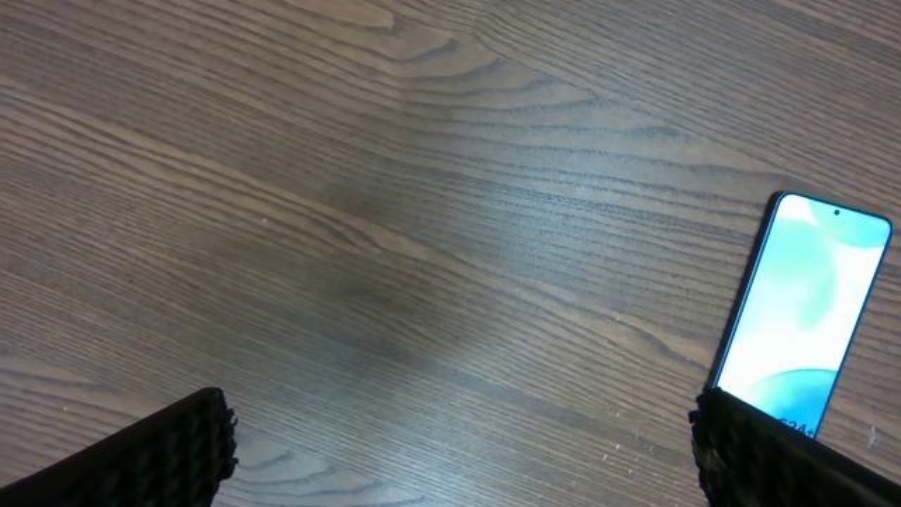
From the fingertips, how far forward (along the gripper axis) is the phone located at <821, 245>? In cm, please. Approx. 19 centimetres.
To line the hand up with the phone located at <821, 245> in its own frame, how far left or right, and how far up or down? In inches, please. Right: 9 inches; down: 2 inches.
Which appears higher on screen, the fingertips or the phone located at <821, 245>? The phone located at <821, 245>.
